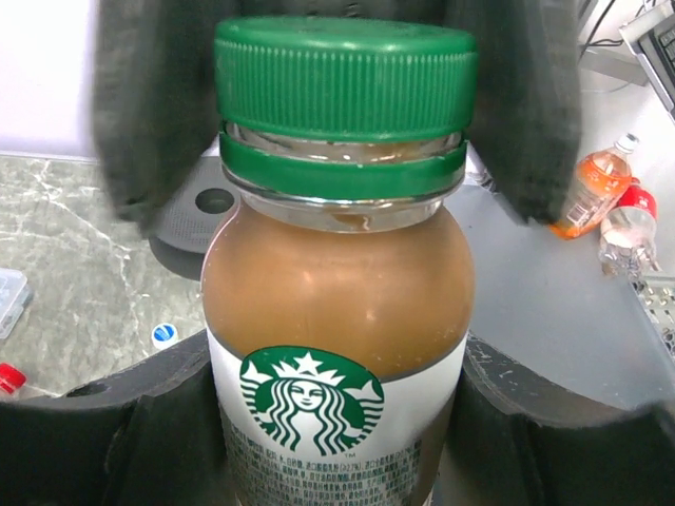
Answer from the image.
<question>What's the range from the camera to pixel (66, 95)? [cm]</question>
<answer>75 cm from the camera.</answer>
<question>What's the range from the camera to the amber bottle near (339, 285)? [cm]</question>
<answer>7 cm from the camera.</answer>
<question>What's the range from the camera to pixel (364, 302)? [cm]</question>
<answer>7 cm from the camera.</answer>
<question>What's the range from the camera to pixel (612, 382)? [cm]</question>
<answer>64 cm from the camera.</answer>
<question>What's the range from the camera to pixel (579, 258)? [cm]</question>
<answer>79 cm from the camera.</answer>
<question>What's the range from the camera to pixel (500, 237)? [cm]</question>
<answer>80 cm from the camera.</answer>
